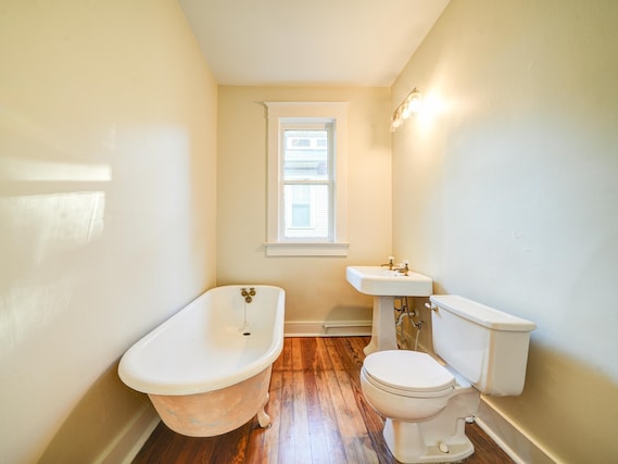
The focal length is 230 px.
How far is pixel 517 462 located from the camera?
111 centimetres

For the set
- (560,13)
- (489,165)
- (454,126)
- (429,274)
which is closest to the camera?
(560,13)

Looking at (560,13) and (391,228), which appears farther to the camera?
(391,228)

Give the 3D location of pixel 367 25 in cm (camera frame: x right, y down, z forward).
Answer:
(41, -150, 171)

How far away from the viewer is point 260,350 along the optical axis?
172cm

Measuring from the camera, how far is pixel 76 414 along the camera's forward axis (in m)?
0.77

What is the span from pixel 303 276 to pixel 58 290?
184 centimetres

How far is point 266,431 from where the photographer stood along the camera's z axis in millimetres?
1215

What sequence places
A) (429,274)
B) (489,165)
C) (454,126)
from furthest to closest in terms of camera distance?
(429,274)
(454,126)
(489,165)

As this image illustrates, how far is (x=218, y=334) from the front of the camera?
188 centimetres

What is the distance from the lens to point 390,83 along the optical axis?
2.35m

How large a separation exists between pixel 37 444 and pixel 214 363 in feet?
3.04

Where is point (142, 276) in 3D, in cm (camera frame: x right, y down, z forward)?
(-86, 23, 115)

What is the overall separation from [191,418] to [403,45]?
2722mm

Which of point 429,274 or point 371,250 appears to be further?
point 371,250

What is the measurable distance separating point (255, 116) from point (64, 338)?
221 cm

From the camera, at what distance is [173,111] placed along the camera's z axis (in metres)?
1.45

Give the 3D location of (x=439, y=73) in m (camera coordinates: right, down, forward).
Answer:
(0.90, -1.11, 1.68)

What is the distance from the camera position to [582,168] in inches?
35.7

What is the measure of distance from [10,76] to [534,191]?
6.06ft

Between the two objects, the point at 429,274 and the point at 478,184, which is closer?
the point at 478,184

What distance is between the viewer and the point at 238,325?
6.68ft

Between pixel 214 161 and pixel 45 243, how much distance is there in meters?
1.75
